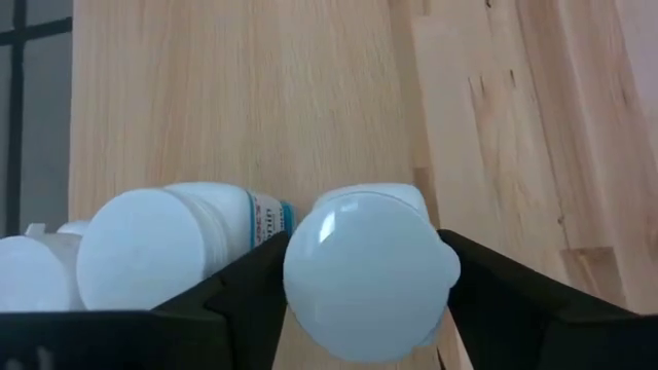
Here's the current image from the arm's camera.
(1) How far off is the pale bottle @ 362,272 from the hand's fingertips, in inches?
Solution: 1.3 inches
